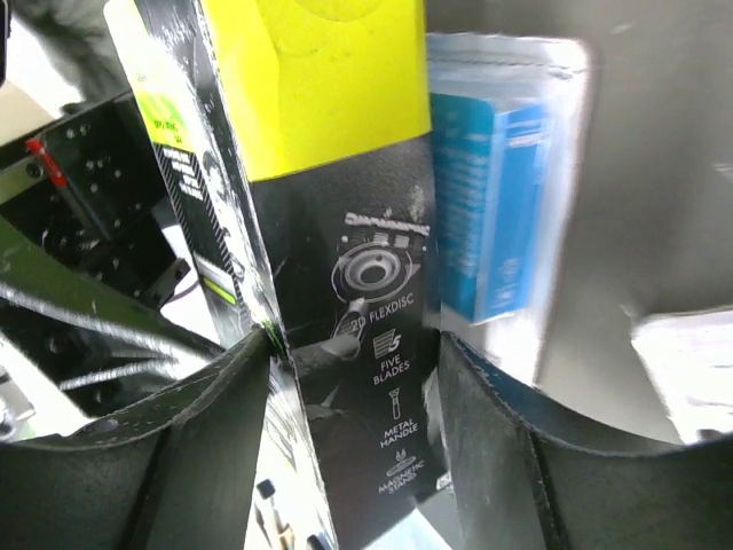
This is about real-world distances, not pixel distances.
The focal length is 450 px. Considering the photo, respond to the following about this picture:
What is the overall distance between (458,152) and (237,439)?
0.093 meters

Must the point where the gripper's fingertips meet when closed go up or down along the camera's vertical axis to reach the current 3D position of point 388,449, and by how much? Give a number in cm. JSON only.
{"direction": "down", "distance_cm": 3.5}

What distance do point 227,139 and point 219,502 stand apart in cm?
7.4

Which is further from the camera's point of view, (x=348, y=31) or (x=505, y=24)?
(x=505, y=24)

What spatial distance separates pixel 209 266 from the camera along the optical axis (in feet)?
0.528

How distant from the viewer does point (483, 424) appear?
3.57 inches

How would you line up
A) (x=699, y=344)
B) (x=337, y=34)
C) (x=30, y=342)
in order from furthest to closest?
(x=30, y=342) > (x=699, y=344) > (x=337, y=34)

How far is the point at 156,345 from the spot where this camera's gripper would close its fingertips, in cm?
7.1

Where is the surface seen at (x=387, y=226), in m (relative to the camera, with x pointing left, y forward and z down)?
(-0.005, 0.111, -0.013)

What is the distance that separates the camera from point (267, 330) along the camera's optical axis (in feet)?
0.420

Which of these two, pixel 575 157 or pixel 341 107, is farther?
pixel 575 157

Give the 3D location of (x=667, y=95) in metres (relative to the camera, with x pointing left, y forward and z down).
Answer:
(-0.066, 0.097, -0.040)

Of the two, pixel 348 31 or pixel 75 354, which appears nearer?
pixel 348 31

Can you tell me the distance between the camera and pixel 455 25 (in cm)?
13.3

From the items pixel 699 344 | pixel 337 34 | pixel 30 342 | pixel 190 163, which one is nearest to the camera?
pixel 337 34

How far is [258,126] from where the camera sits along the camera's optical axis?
0.089 metres

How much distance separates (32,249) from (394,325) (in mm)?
125

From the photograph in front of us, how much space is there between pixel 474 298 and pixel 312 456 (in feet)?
0.225

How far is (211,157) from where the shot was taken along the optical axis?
0.110m

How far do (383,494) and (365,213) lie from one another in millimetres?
97

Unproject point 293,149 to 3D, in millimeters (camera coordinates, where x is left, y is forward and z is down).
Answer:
(15, 93, -27)

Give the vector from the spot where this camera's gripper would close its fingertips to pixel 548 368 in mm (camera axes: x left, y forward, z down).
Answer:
(-67, 6, 11)

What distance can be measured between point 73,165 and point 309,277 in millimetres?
138

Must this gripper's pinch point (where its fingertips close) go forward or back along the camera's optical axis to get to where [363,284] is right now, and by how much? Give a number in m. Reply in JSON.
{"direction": "back", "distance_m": 0.036}

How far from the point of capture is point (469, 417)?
0.339 feet

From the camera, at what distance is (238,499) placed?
0.338 feet

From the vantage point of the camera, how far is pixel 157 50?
0.113 meters
